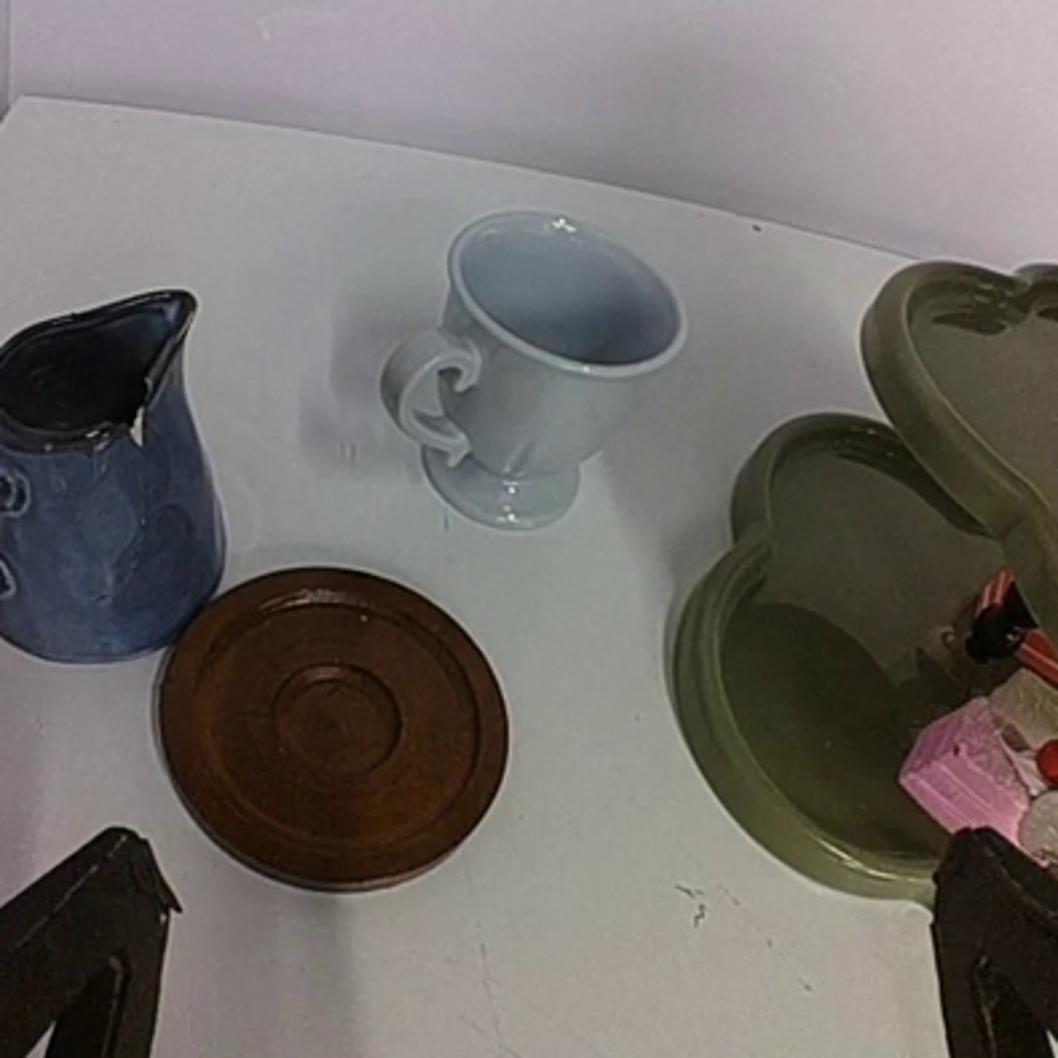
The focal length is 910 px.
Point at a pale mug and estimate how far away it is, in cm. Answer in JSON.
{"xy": [561, 325], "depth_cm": 35.4}
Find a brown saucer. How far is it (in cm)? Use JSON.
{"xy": [333, 727], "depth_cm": 26.7}
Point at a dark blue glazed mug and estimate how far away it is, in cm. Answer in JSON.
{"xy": [79, 494], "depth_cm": 22.5}
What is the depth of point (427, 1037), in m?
0.213
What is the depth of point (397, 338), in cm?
41.2
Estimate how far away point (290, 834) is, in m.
0.237
